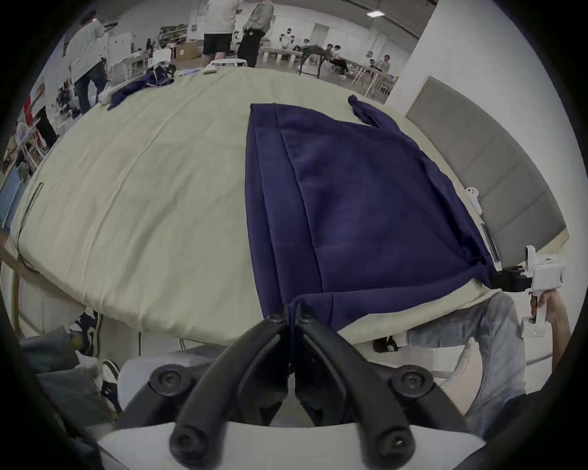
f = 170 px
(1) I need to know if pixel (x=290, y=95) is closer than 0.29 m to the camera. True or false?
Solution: False
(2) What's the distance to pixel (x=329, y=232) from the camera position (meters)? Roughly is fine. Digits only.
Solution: 0.19
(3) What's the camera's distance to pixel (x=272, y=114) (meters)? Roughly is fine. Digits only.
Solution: 0.29
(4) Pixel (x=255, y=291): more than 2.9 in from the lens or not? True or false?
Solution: True
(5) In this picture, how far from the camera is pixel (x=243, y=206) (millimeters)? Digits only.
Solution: 204
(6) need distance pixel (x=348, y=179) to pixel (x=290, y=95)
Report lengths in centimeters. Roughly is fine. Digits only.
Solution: 42
